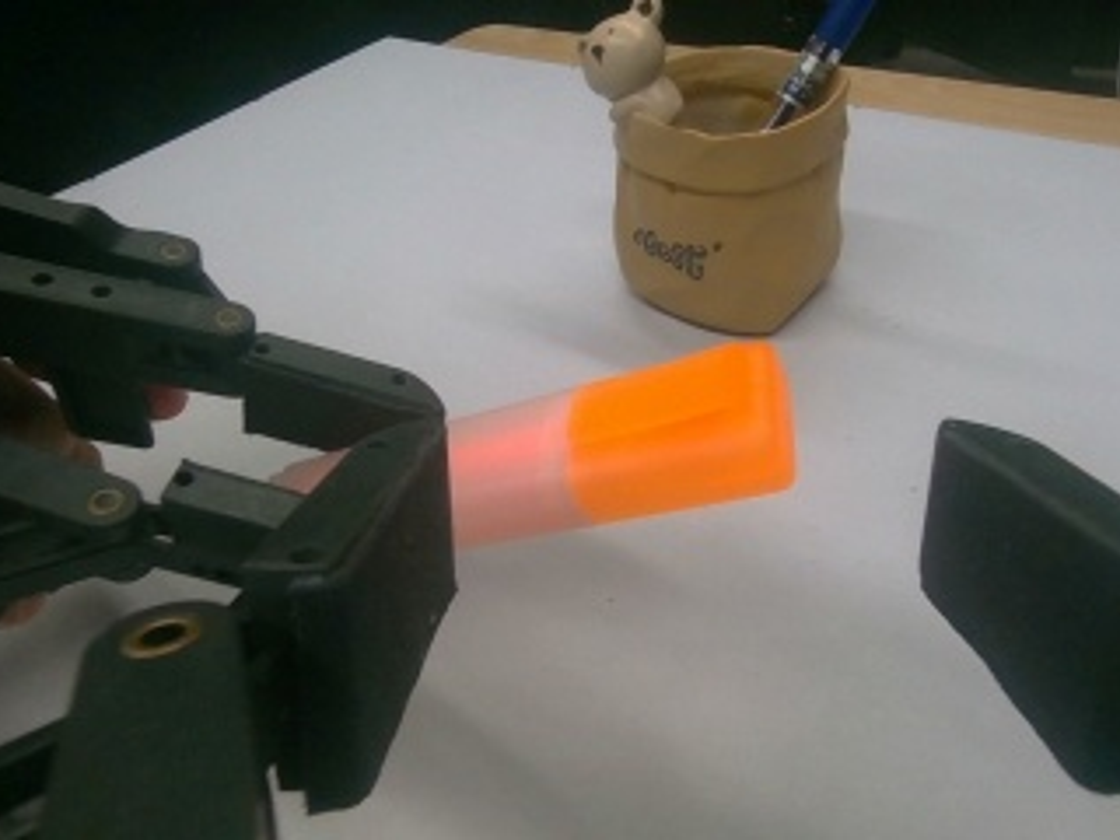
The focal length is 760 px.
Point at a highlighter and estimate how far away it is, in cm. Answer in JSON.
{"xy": [663, 439], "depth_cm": 12.1}
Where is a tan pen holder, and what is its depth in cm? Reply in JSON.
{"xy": [726, 183], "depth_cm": 23.5}
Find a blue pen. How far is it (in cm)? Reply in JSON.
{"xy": [799, 96], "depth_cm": 24.8}
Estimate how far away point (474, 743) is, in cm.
18.2
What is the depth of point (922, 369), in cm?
25.4
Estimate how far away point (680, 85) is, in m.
0.27
